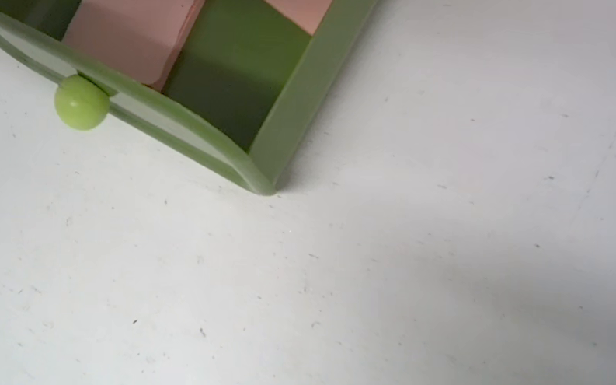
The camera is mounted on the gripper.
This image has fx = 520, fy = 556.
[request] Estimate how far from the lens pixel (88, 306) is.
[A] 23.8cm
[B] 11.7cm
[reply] [A] 23.8cm
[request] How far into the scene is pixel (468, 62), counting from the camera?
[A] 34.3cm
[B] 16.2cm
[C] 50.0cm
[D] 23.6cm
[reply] [D] 23.6cm
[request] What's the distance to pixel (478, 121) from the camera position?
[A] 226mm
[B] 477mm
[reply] [A] 226mm
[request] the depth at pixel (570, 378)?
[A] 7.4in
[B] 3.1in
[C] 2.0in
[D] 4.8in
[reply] [A] 7.4in
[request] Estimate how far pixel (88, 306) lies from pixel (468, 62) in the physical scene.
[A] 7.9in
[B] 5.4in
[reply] [A] 7.9in
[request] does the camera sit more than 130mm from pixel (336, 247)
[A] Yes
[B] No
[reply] [A] Yes
